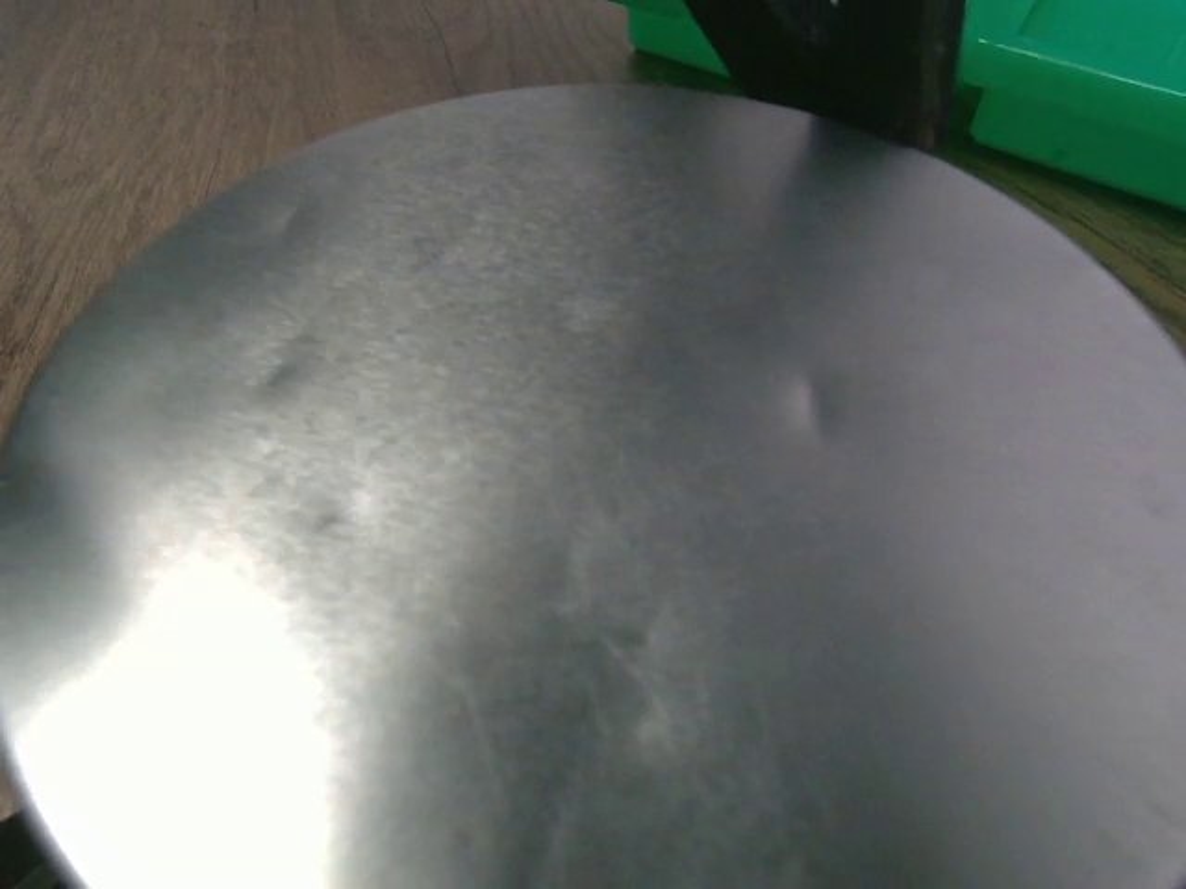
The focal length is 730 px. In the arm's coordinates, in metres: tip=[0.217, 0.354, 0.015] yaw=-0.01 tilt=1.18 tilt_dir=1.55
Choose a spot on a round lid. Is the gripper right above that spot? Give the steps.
Round lid: at (579, 486)
Spot straight below the gripper: (601, 705)
Offset right in the image ~ -0.003 m
Offset up in the image ~ -0.010 m (as if seen from straight overhead; perspective puts the point's pixel above the landing spot)
Image right, in the arm's axes = (cos(yaw), sin(yaw)) = (cos(-0.01), sin(-0.01)) = (1.000, -0.010)
Image up, in the arm's axes = (-sin(yaw), cos(yaw)) = (0.010, 1.000)
Move = offset right * image right + offset up * image up = -0.003 * (1.000, -0.010) + (-0.010) * (0.010, 1.000) = (-0.003, -0.010) m
Target = tip + move = (0.217, 0.354) + (-0.003, -0.010) = (0.214, 0.344) m
Length of the move = sqrt((-0.003)**2 + (-0.010)**2) = 0.010 m
Lined up (within 0.02 m)? 0.010 < 0.02, so yes
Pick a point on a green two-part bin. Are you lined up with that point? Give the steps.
Green two-part bin: at (1077, 78)
Spot straight below the gripper: (601, 705)
Offset right in the image ~ 0.105 m
Offset up in the image ~ 0.129 m
Image right, in the arm's axes = (cos(yaw), sin(yaw)) = (cos(-0.01), sin(-0.01)) = (1.000, -0.010)
Image up, in the arm's axes = (-sin(yaw), cos(yaw)) = (0.010, 1.000)
Move = offset right * image right + offset up * image up = 0.105 * (1.000, -0.010) + 0.129 * (0.010, 1.000) = (0.106, 0.128) m
Target = tip + move = (0.217, 0.354) + (0.106, 0.128) = (0.323, 0.482) m
Length of the move = sqrt(0.106**2 + 0.128**2) = 0.166 m
Lined up (within 0.02 m)? 0.166 >= 0.02, so no
